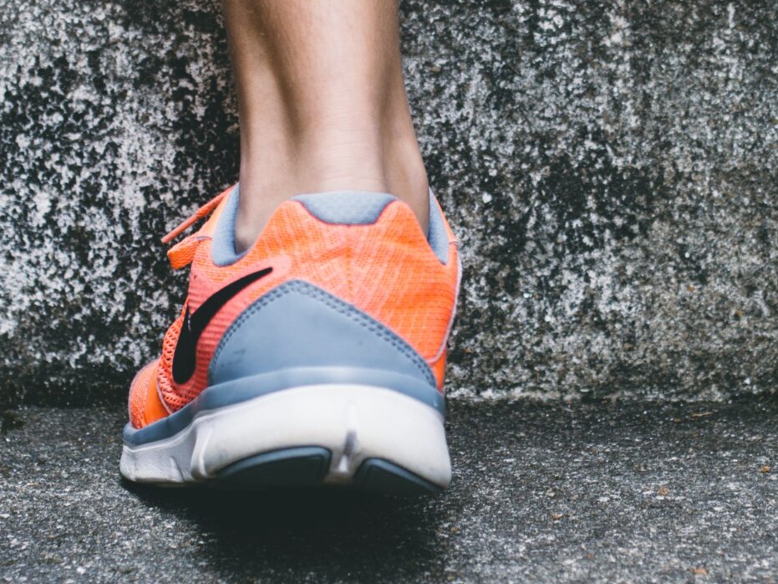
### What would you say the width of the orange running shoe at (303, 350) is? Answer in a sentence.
I'd estimate 11.3 centimetres.

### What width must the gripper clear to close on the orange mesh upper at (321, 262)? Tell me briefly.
Around 8.1 centimetres across.

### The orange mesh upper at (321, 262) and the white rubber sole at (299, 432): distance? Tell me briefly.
roughly 5.7 centimetres

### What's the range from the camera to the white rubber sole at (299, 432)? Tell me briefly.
Estimated at 44.9 centimetres.

